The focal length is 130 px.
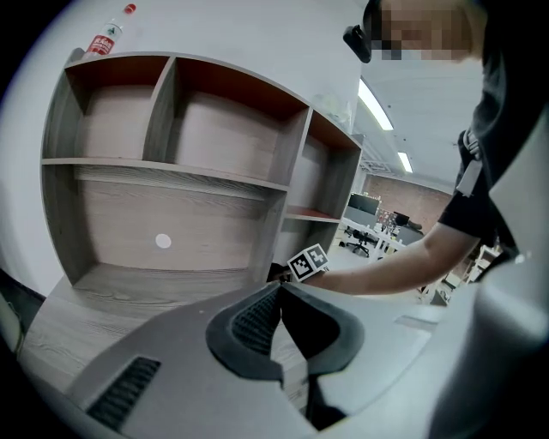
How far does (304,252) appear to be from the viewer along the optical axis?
0.322 meters

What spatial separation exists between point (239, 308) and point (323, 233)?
1.633ft

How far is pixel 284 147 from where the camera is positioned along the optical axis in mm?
336

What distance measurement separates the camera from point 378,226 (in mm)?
1956

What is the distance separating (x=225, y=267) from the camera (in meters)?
0.449

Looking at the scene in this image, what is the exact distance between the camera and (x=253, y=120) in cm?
32.5

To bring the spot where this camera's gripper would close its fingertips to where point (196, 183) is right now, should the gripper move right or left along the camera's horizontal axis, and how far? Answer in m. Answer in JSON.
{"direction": "left", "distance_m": 0.224}

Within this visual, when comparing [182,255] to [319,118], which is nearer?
[319,118]

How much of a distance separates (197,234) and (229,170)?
219 mm

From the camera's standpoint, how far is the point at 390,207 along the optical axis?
11.548 feet

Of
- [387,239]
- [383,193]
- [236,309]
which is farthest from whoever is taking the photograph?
[383,193]

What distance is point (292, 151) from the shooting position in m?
0.299

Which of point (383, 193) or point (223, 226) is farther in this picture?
point (383, 193)

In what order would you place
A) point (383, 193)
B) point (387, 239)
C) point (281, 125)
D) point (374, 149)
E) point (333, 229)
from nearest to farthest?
point (281, 125)
point (333, 229)
point (387, 239)
point (374, 149)
point (383, 193)

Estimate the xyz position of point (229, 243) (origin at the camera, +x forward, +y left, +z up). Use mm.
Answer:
(425, 161, -84)

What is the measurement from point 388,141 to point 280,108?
3.569 meters

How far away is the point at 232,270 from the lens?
1.505 feet

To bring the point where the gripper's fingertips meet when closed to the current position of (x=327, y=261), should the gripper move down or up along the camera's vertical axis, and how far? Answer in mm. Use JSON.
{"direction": "down", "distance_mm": 64}

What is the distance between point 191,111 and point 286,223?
47.6 cm

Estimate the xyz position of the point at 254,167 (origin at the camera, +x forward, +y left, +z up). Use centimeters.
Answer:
(37.8, 6.8, 15.6)

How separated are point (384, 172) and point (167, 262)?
18.030 feet

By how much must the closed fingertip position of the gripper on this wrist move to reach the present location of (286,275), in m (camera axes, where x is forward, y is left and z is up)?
(0.267, -0.023, -0.121)

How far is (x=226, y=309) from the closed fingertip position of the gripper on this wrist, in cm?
5.9

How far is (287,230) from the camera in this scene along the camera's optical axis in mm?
525

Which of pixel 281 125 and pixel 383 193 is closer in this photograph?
pixel 281 125

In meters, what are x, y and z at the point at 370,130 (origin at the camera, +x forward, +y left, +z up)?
(2.238, -2.123, 2.006)

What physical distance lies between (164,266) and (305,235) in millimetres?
571
